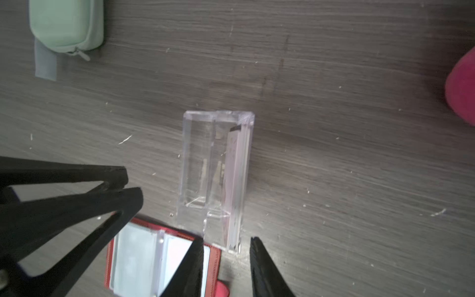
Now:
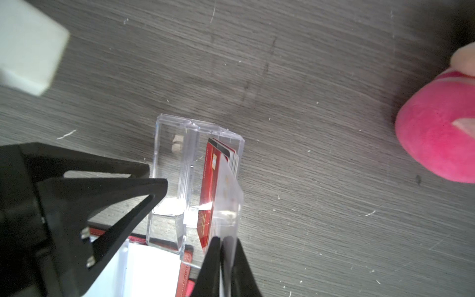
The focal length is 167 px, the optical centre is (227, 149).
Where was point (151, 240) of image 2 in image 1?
[182, 231]
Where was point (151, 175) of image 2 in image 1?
[182, 170]
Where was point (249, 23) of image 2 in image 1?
[262, 29]
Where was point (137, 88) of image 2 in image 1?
[174, 98]
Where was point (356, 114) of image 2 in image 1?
[391, 93]
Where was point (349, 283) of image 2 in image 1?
out of view
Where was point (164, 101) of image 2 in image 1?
[194, 105]
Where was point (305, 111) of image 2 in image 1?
[327, 98]
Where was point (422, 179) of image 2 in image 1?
out of view
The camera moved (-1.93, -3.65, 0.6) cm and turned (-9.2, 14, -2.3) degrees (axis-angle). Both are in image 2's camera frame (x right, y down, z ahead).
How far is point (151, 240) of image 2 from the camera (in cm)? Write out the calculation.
In image 1: (182, 231)
Lens distortion: small, but non-square pixels can throw off triangulation
Depth ≈ 19.3 cm
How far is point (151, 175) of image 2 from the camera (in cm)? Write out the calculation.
In image 1: (182, 170)
Lens distortion: small
Corrected for the turn = (182, 170) rotated by (9.2, -14, 2.3) degrees = (134, 141)
Disparity in y = 141 - 175 = -34 px
Pixels from centre = 141 - 149 = -8 px
Depth = (focal length × move down - pixels from centre × move ahead) / disparity = (167 × (-3.65) - (-8) × 0.6) / (-34) = (-609.55 - (-4.8)) / (-34) = -604.75 / (-34) = 17.8 cm
